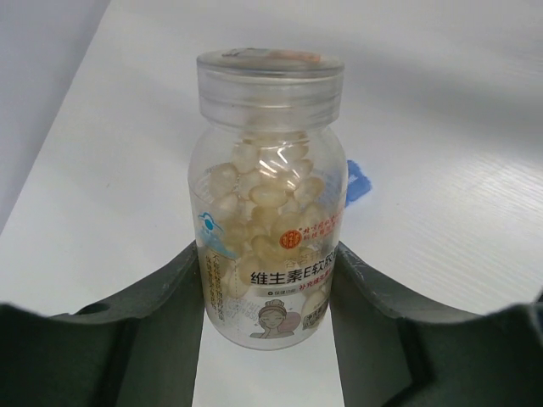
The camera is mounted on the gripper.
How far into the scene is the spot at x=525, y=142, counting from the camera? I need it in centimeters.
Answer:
About 31.4 centimeters.
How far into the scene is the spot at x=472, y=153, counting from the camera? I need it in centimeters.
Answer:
About 32.9 centimeters.
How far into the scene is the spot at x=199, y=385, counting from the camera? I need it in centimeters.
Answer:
About 41.9 centimeters.
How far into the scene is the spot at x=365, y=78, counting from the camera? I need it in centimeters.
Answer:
About 37.6 centimeters.
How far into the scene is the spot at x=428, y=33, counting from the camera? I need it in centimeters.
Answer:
About 35.6 centimeters.
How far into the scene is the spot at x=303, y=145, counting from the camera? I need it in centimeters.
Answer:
About 9.0 centimeters.
